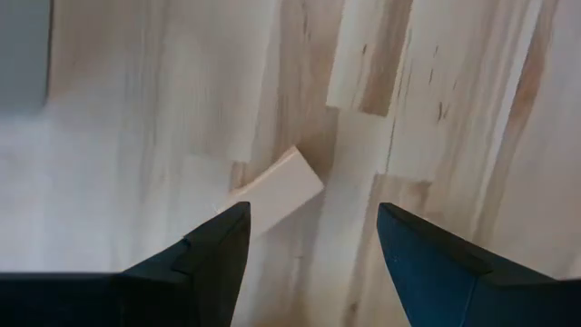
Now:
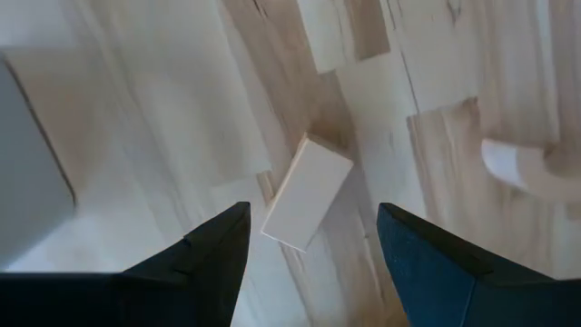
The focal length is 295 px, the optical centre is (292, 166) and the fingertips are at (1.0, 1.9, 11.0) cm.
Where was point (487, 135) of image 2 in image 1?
[426, 216]
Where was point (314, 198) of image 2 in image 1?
[278, 202]
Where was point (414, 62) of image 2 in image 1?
[399, 134]
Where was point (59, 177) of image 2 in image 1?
[43, 70]
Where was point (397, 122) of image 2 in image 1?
[367, 173]
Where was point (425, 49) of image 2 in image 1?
[410, 129]
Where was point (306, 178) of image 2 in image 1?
[280, 182]
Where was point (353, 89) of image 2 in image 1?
[346, 131]
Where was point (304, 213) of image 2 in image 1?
[263, 212]
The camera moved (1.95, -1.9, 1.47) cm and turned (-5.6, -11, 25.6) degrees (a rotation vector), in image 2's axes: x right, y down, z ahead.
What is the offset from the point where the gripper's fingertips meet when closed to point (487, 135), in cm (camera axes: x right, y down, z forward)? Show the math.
In image 1: (426, 216)
Lens distortion: small
Without the rotation = (426, 216) rotated by (5.6, 11, -25.6) degrees = (503, 108)
Shift in y = 108 - 135 = -27 px
Pixels from centre = 108 - 166 = -58 px
Depth = (focal length * move down - pixels from centre * move ahead) / shift = (295 * (-1.9) - (-58) * 1.47) / (-27) = (-560.5 - (-85.26)) / (-27) = -475.24 / (-27) = 17.6 cm
Right of the camera ≈ 11.8 cm
Down from the camera ≈ -1.9 cm
From the fingertips = (right, down, depth) - fingertips = (11.8, -1.9, 17.6) - (1.0, 1.9, 11.0) = (10.8, -3.8, 6.6) cm
Between the fingers? no
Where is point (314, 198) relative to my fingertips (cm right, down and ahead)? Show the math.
In image 1: (278, 202)
Lens distortion: small
Without the rotation = (278, 202) rotated by (5.6, 11, -25.6) degrees = (344, 164)
Shift in y = 164 - 198 = -34 px
Pixels from centre = 164 - 166 = -2 px
Depth = (focal length * move down - pixels from centre * move ahead) / shift = (295 * (-1.9) - (-2) * 1.47) / (-34) = (-560.5 - (-2.94)) / (-34) = -557.56 / (-34) = 16.4 cm
Right of the camera = (x - centre x) * depth / focal length = (314 - 292) * 16.4 / 295 = 1.2 cm
Down from the camera = (y - centre y) * depth / focal length = (198 - 166) * 16.4 / 295 = 1.8 cm
From the fingertips = (right, down, depth) - fingertips = (1.2, 1.8, 16.4) - (1.0, 1.9, 11.0) = (0.2, -0.1, 5.4) cm
Between the fingers? no
